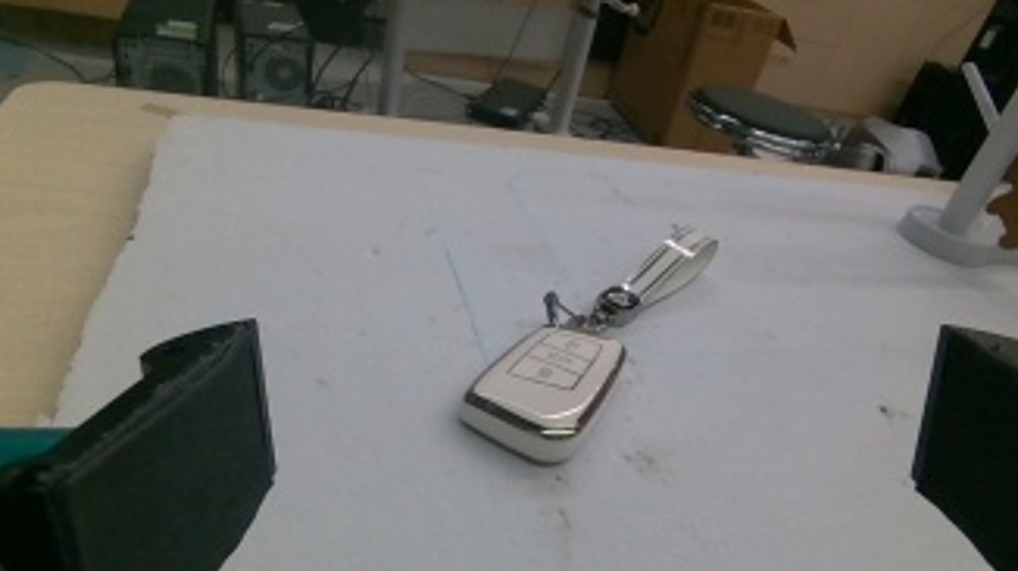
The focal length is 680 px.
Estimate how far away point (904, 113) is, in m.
2.971
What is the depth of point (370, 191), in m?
0.349
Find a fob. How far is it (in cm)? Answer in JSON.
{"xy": [532, 404], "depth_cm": 22.0}
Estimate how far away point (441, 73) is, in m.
2.576
